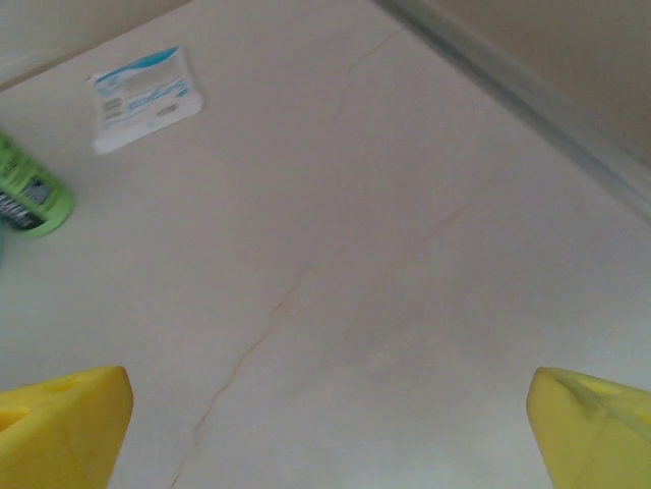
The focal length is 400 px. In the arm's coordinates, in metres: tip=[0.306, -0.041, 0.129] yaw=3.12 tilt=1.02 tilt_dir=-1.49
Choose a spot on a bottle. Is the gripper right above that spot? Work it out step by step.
Bottle: at (31, 194)
Spot straight below the gripper: (369, 437)
Gap right in the image ≈ -0.224 m
Gap up in the image ≈ 0.151 m
Image right, in the arm's axes = (cos(yaw), sin(yaw)) = (cos(3.12), sin(3.12)) = (-1.000, 0.022)
Image up, in the arm's axes = (-sin(yaw), cos(yaw)) = (-0.022, -1.000)
Move = gap right × image right + gap up × image up = -0.224 × (-1.000, 0.022) + 0.151 × (-0.022, -1.000) = (0.221, -0.156) m
Target = tip + move = (0.306, -0.041) + (0.221, -0.156) = (0.527, -0.197) m
Length of the move = √(0.221² + (-0.156)²) = 0.271 m
Lined up (within 0.02 m)? 0.271 ≥ 0.02, so no
